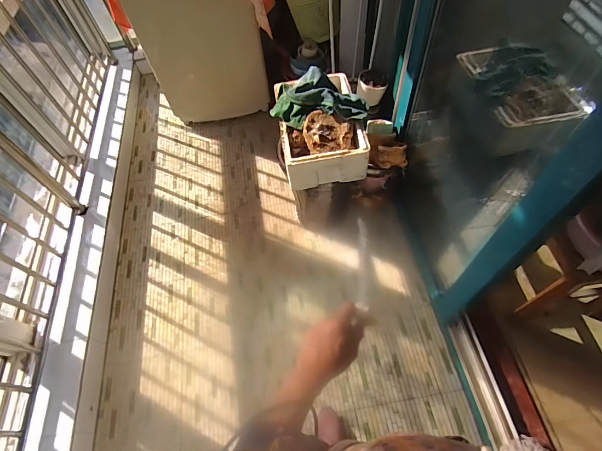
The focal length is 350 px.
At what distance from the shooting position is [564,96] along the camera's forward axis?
1.110 m

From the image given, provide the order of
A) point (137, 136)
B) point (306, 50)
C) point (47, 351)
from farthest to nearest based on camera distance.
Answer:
point (137, 136), point (306, 50), point (47, 351)

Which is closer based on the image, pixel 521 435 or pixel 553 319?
pixel 521 435

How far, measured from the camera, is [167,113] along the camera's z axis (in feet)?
6.989

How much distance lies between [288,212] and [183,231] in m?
0.490

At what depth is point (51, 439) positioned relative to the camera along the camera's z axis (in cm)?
109.5

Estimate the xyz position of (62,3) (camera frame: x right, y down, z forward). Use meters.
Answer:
(-1.264, -1.178, 1.836)

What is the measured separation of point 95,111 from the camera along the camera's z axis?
1.932m

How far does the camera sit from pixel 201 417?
1.219m

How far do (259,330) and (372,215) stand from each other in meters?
0.686

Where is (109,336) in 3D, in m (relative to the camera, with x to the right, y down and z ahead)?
(-0.779, 0.450, 1.405)

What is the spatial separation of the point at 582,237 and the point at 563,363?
2.108ft

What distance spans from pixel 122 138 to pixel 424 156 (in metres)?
1.552

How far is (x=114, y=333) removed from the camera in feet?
4.634

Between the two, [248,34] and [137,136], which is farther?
[137,136]

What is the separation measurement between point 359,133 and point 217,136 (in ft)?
3.416

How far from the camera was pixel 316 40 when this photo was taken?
1550 millimetres

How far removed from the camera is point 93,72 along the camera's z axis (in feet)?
6.642

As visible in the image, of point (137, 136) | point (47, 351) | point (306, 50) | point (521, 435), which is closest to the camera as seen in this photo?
point (521, 435)

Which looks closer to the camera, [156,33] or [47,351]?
[47,351]

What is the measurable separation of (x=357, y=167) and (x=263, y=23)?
867 mm

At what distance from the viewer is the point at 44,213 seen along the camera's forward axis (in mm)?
1510

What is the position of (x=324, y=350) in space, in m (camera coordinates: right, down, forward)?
(0.032, 0.171, 0.476)
